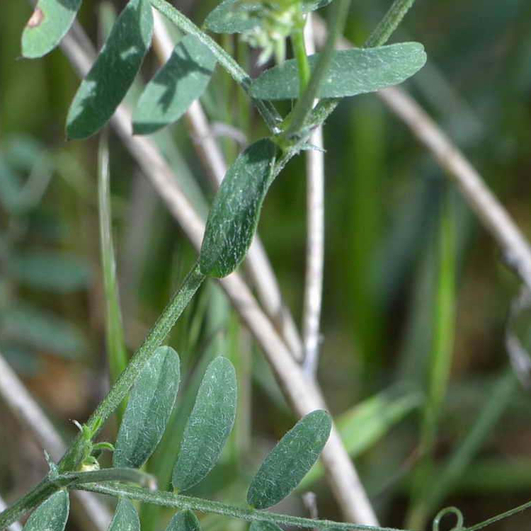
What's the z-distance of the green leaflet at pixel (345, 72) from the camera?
~12.6cm

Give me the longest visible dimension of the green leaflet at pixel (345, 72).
~1.5cm

